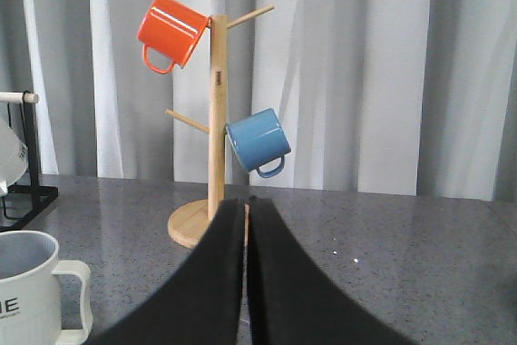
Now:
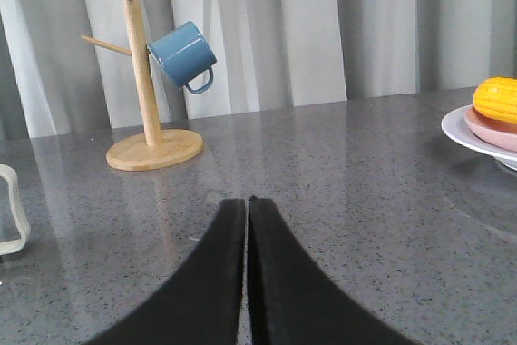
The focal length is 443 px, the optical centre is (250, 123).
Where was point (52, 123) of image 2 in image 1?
[120, 167]
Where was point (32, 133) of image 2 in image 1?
[100, 172]
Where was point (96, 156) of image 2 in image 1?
[158, 218]
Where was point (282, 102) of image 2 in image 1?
[347, 183]
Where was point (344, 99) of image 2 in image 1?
[413, 194]
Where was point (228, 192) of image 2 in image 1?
hidden
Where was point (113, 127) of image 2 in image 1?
[176, 180]
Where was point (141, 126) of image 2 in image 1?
[203, 188]
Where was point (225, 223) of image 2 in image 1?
on the gripper
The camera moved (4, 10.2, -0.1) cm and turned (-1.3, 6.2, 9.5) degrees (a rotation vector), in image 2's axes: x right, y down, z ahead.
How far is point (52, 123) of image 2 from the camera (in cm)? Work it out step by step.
Match in image 1: (120, 167)
Lens distortion: small
With the camera's turn undone = (120, 167) rotated by (1.3, -6.2, -9.5) degrees = (75, 184)
Disparity in y = 184 − 123 = 61 px
Pixels from centre = 184 − 123 = 61 px
Depth = (focal length × move down − pixels from centre × move ahead) / disparity = (443 × 10.2 − 61 × (-0.1)) / 61 = (4518.6 − (-6.1)) / 61 = 4524.7 / 61 = 74.2 cm
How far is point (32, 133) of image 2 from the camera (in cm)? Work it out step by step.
Match in image 1: (100, 172)
Lens distortion: small
With the camera's turn undone = (100, 172) rotated by (1.3, -6.2, -9.5) degrees = (55, 193)
Disparity in y = 193 − 133 = 60 px
Pixels from centre = 193 − 123 = 70 px
Depth = (focal length × move down − pixels from centre × move ahead) / disparity = (443 × 10.2 − 70 × (-0.1)) / 60 = (4518.6 − (-7)) / 60 = 4525.6 / 60 = 75.4 cm
